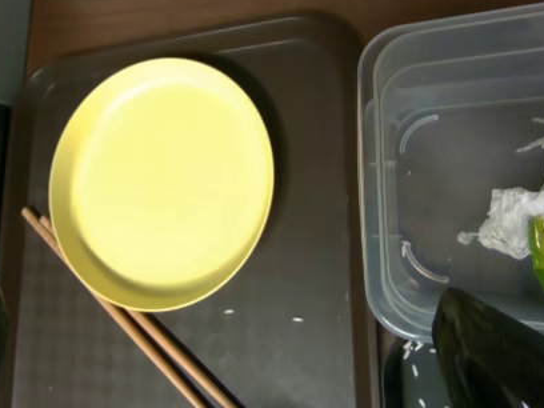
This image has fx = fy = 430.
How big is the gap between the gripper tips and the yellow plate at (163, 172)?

The separation between the fingertips and the yellow plate measures 0.245 meters.

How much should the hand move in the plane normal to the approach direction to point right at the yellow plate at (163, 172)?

Aligning the claw with the yellow plate at (163, 172) in the tool frame takes 0.041 meters left and 0.072 meters down.

